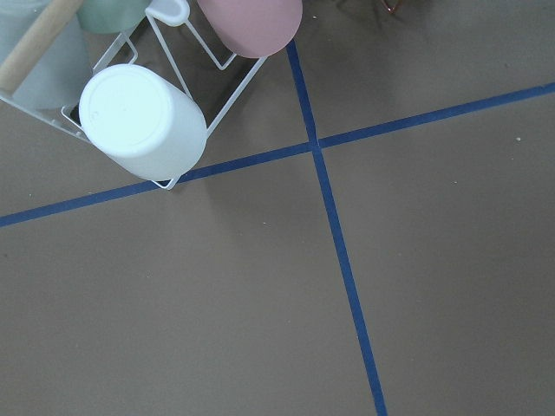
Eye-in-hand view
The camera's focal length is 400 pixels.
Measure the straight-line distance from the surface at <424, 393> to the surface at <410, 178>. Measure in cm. Around 21.0 centimeters, point to point.
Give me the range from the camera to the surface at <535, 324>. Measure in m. Depth: 0.392 meters.
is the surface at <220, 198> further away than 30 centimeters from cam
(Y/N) Y
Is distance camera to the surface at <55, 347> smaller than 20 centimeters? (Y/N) N
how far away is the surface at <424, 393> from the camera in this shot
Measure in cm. It's roughly 39.1 centimeters from the lens.
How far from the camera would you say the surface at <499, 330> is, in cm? The depth is 39.2 centimeters.
